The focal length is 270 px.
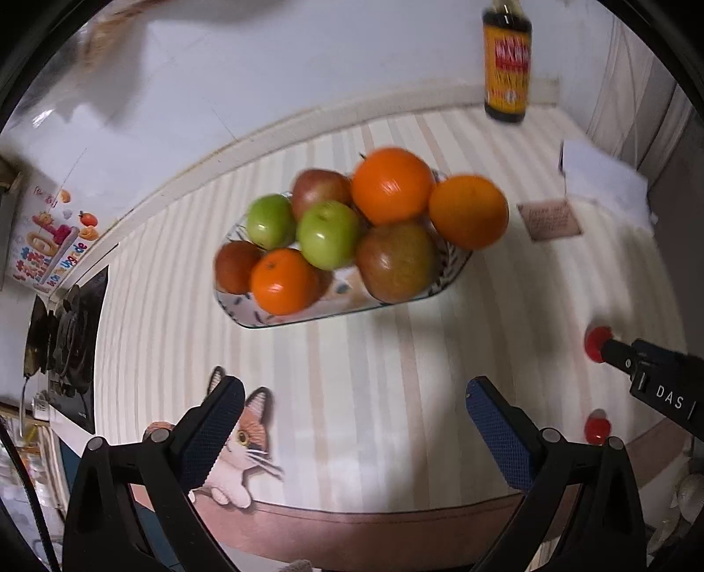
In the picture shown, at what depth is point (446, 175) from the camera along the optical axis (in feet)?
0.885

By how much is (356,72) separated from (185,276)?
371mm

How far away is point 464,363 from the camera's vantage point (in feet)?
0.672

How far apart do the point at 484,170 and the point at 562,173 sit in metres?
0.110

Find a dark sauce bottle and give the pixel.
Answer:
[506,66]

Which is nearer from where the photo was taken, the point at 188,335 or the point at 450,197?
the point at 450,197

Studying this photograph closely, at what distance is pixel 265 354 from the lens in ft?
0.840

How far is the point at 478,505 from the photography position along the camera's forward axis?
15.8 cm

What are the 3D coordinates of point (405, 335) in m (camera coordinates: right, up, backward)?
(0.044, -0.030, -0.226)

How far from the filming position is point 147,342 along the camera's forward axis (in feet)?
1.042

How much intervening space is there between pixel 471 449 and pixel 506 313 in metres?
0.118

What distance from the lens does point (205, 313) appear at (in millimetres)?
298

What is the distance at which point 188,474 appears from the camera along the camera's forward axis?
0.055m

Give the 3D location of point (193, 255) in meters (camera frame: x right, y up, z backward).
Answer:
(-0.234, 0.065, -0.341)

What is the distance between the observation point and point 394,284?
18.4cm

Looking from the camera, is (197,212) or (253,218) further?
(197,212)

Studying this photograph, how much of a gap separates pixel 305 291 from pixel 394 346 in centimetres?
8.7

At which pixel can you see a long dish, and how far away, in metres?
[453,264], 0.211 metres

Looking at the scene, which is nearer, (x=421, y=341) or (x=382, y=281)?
(x=382, y=281)
